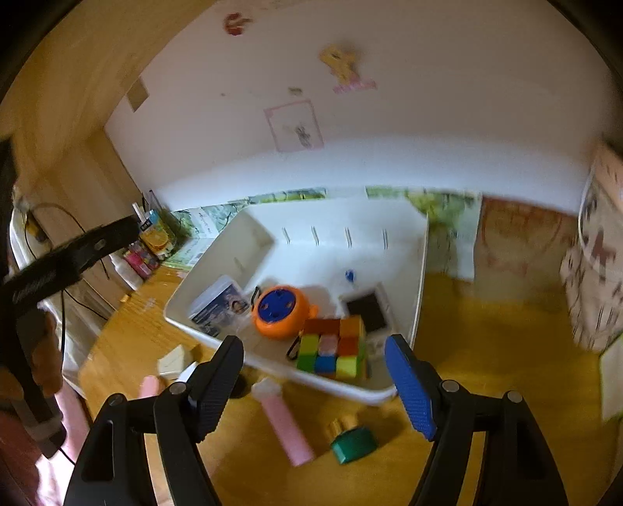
- Measure how far the gold cap near (350, 422) and the wooden desk near (487, 350) are from each other.
- 17.0 cm
- What's the depth to the spot at pixel (351, 338)?
- 19.9 cm
- The pink bar near (284, 422) is how far from the camera?
- 21.1 cm
- In this picture, how far from the camera is the wooden desk near (487, 350)?
- 21.0 cm
- Can you tell how far the colour cube near (333, 346) is from the camera?
- 20.0 cm
- Compute the depth of the gold cap near (350, 422) in camera coordinates.
- 18.9 cm
- Compute the depth of the spot at pixel (326, 84) in camera coordinates.
- 21.1 cm
- Which object lies further away from the lens, the spot at pixel (158, 158) or the spot at pixel (374, 283)?
- The spot at pixel (158, 158)
